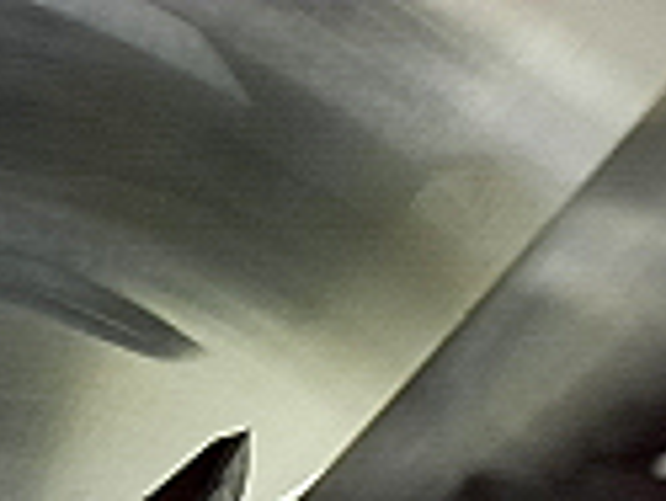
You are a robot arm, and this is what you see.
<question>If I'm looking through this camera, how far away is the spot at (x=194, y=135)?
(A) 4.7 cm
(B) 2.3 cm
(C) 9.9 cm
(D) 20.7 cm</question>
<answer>C</answer>
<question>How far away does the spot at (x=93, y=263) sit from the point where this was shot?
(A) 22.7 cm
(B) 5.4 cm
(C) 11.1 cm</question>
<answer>C</answer>
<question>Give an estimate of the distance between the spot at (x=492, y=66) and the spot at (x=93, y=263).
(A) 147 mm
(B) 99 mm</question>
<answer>B</answer>
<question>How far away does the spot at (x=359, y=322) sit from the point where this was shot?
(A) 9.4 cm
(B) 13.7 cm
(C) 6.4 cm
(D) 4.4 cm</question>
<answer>B</answer>
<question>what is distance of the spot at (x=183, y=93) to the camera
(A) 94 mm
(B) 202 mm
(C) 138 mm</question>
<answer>A</answer>
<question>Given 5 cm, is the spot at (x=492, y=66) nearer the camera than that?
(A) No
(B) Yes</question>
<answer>A</answer>
